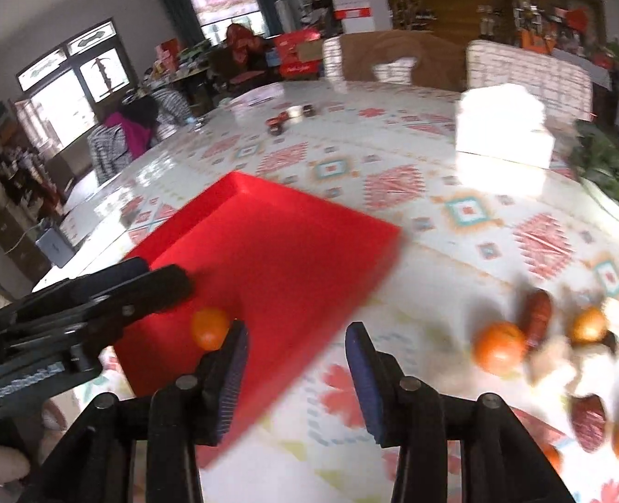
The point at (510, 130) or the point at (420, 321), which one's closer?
The point at (420, 321)

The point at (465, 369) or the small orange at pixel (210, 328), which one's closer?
The point at (465, 369)

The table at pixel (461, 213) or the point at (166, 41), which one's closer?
The table at pixel (461, 213)

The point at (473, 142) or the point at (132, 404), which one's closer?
The point at (132, 404)

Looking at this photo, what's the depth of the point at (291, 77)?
~95.3 inches

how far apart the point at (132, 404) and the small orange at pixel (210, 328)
~5.3 inches

